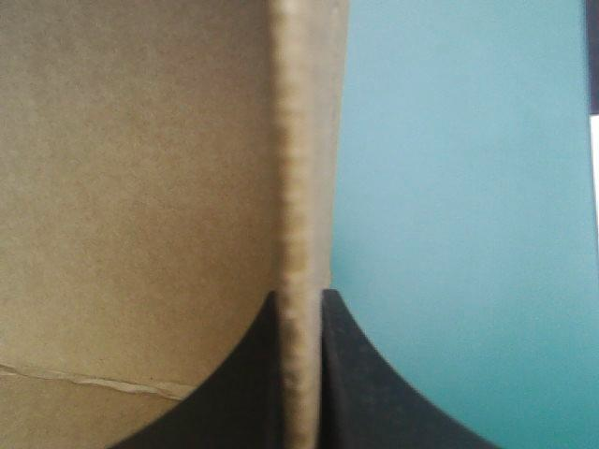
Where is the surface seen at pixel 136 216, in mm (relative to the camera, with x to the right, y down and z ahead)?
(-65, 6, 186)

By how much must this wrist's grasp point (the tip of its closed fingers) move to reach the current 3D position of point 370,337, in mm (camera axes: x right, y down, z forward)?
(39, 43, 137)

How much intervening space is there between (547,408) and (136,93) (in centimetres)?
27.3

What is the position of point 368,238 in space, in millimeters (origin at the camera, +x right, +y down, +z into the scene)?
(39, 20, 261)

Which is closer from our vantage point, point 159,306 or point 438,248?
point 159,306

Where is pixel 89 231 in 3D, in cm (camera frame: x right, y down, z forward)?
(-8.5, 1.2, 19.0)

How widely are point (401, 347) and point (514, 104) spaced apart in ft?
0.50

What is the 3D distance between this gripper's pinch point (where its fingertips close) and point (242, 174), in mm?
73

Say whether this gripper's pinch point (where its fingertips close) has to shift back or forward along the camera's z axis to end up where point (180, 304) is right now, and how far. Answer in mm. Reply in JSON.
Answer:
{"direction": "forward", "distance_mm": 67}

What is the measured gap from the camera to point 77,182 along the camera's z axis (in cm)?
18.7

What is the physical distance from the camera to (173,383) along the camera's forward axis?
195mm

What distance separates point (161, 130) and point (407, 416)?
14.3 cm

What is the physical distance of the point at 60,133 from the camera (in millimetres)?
185

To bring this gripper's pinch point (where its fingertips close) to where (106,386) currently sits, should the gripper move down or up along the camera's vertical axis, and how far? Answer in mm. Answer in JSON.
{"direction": "down", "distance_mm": 46}

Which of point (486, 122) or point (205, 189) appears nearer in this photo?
point (205, 189)

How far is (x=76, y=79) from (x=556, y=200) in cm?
25.5

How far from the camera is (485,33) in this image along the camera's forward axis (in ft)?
0.88

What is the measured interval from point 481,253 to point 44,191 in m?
0.22

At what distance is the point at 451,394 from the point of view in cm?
26.2

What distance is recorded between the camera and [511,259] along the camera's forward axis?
266 millimetres

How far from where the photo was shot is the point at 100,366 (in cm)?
19.9

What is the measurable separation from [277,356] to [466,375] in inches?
8.41

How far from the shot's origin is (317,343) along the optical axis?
3.89 inches

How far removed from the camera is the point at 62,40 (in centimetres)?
17.9

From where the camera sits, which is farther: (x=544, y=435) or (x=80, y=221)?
(x=544, y=435)
